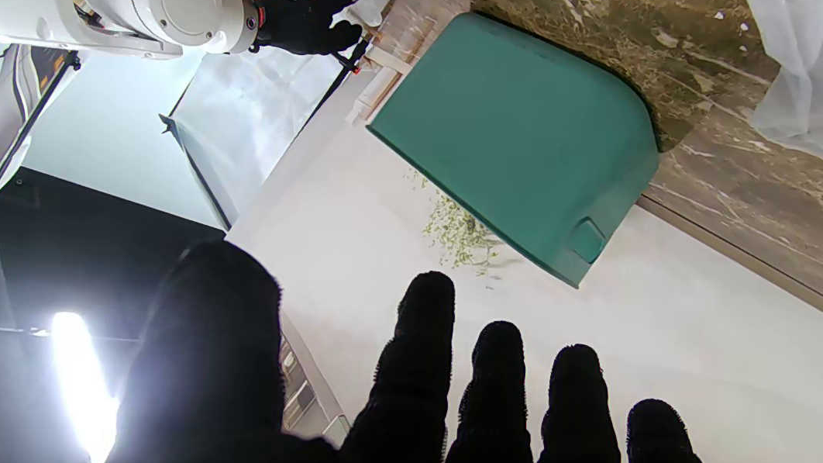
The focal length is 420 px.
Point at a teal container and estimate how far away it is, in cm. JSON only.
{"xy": [517, 124], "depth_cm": 32.6}
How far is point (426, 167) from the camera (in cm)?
35.6
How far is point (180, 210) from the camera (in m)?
3.388
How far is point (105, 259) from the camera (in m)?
2.987
